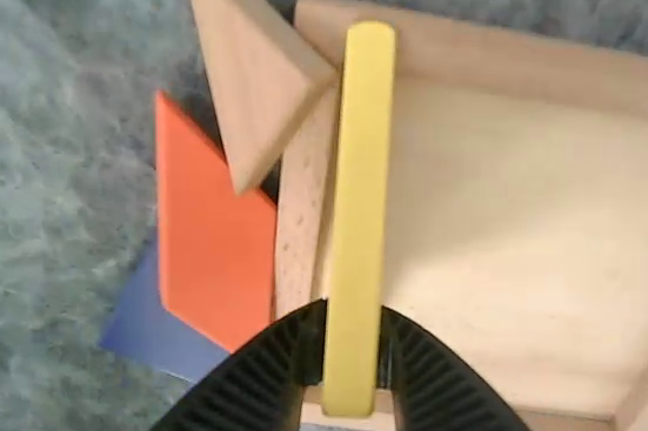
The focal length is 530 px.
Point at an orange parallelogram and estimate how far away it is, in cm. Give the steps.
Location: (213, 237)
Endpoints: (159, 222), (275, 219)
Span in pixels = √((275 - 159)² + (222 - 219)²) = 116 px
True span ≈ 2.6 cm
Depth = focal length × true span / span in pixels = 530 × 2.6 / 116 = 11.9 cm
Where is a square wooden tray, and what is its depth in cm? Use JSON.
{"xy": [529, 60], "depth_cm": 10.3}
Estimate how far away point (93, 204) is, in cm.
13.2
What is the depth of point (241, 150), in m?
0.114
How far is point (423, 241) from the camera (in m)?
0.135
